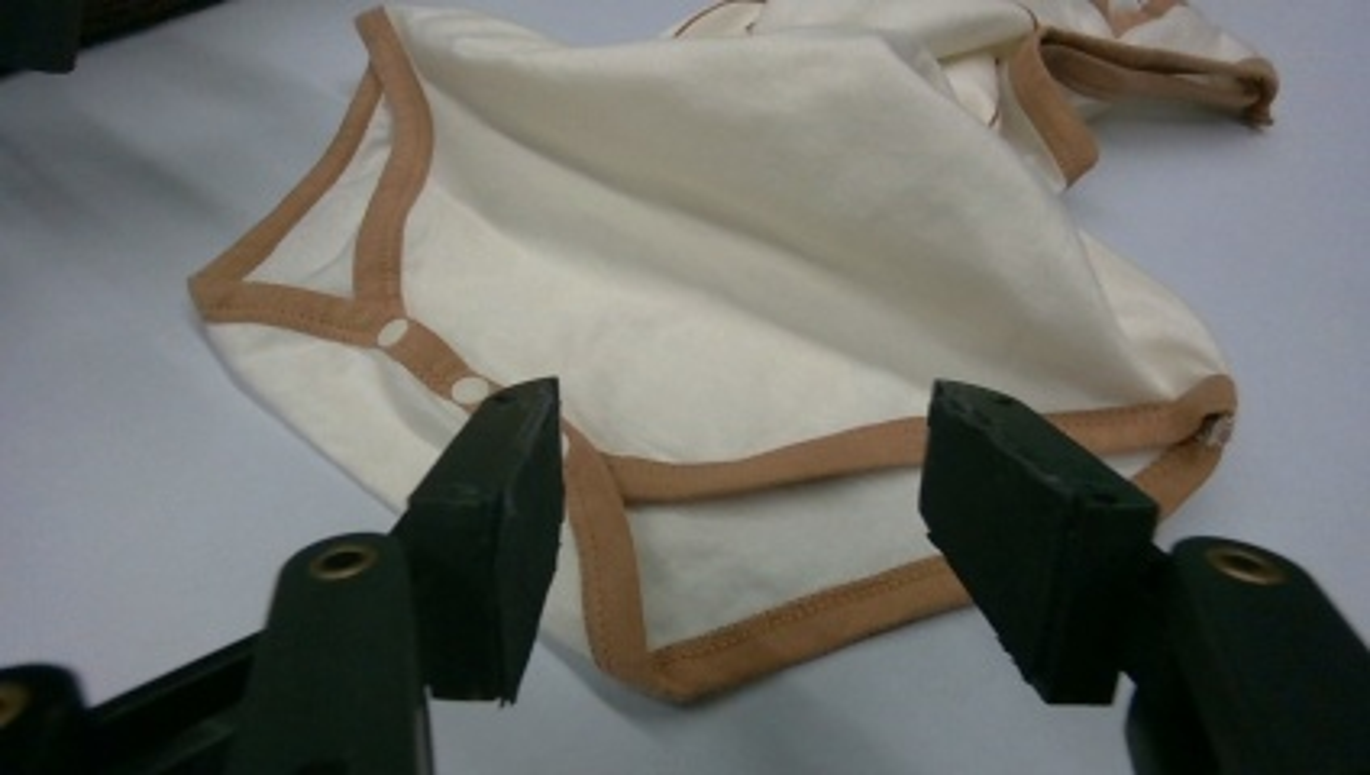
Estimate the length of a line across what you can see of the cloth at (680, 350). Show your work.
Physical span ≈ 25.1 cm
Endpoints: (218, 350), (1216, 350)
Apparent span = 1216 − 218 = 998 px
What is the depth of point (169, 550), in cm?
14.8
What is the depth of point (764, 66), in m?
0.17
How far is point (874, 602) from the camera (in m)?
0.14
